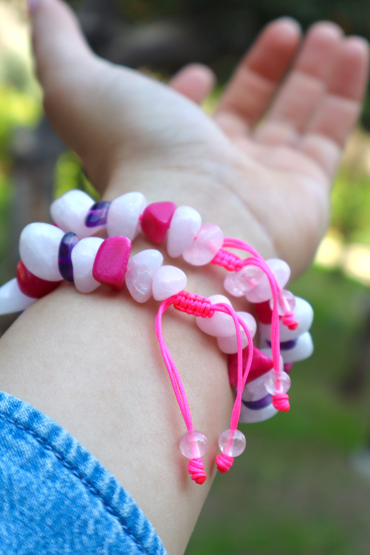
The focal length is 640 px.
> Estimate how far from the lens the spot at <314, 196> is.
0.245 m.
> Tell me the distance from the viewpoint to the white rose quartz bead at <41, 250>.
0.175 m.
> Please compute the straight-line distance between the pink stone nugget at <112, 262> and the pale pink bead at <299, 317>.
0.058 m.
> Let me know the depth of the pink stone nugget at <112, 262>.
0.172 m.
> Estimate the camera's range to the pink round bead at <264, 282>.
0.187 m.
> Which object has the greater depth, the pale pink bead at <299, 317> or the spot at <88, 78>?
The spot at <88, 78>.
